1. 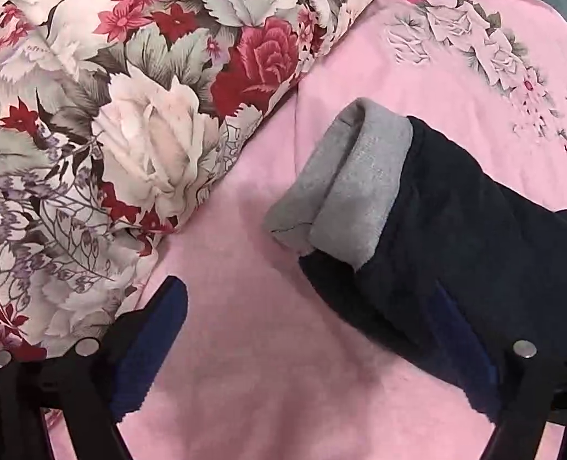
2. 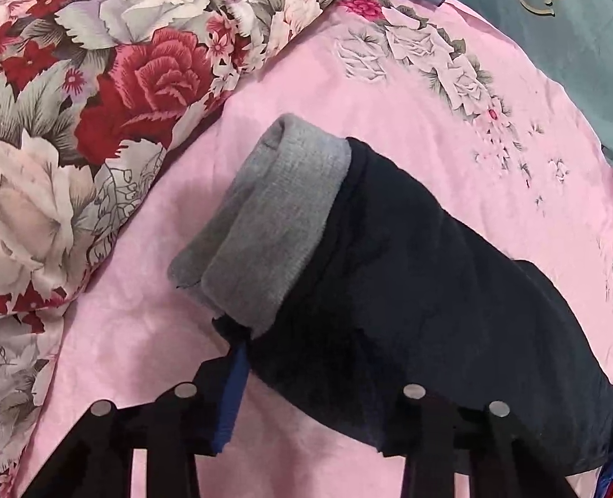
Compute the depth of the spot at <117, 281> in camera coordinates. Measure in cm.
13.5 cm
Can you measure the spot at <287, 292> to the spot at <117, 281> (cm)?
9.5 cm
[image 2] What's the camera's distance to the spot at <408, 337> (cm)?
13.9 cm
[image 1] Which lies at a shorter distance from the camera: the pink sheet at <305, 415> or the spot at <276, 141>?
the pink sheet at <305, 415>
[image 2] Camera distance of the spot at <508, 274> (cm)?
17.2 cm
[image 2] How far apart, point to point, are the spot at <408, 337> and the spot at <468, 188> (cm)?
15.9 cm
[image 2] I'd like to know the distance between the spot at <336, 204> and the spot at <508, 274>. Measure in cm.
14.2 cm
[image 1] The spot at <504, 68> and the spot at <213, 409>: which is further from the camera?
the spot at <504, 68>
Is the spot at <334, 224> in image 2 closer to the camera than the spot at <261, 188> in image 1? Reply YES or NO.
YES
